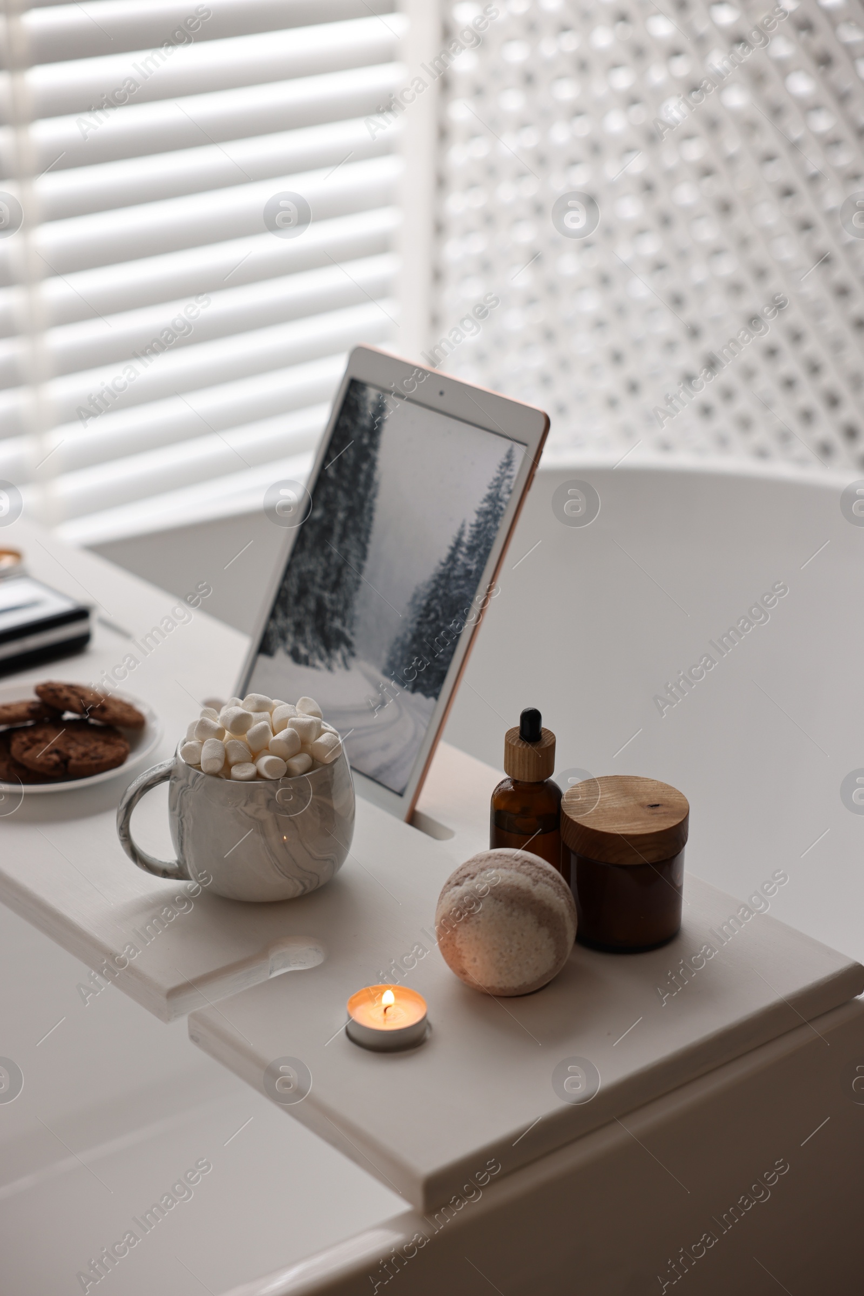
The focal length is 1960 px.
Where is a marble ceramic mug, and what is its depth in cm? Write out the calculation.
Pixel: (249, 828)
Endpoints: (117, 826), (352, 831)
Size in the image = sqrt((352 - 117)^2 + (831 - 826)^2) = 235 px
Real size: about 11.9 cm
Depth = focal length * real size / size in the image = 1960 * 11.9 / 235 = 99.3 cm
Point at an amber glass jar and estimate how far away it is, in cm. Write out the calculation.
Pixel: (625, 861)
Endpoints: (621, 775), (630, 950)
Size in the image = sqrt((630 - 621)^2 + (950 - 775)^2) = 175 px
Real size: about 8.5 cm
Depth = focal length * real size / size in the image = 1960 * 8.5 / 175 = 95.2 cm
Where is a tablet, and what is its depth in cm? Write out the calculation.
Pixel: (393, 560)
Endpoints: (358, 789), (439, 373)
Size in the image = sqrt((439 - 358)^2 + (789 - 373)^2) = 424 px
Real size: about 24.8 cm
Depth = focal length * real size / size in the image = 1960 * 24.8 / 424 = 114.6 cm
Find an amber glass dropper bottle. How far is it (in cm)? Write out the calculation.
Pixel: (528, 792)
Endpoints: (527, 707), (531, 853)
Size in the image = sqrt((531 - 527)^2 + (853 - 707)^2) = 146 px
Real size: about 7.3 cm
Depth = focal length * real size / size in the image = 1960 * 7.3 / 146 = 98.0 cm
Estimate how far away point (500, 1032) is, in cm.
91.7
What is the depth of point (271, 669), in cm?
121.1
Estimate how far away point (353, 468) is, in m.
1.186
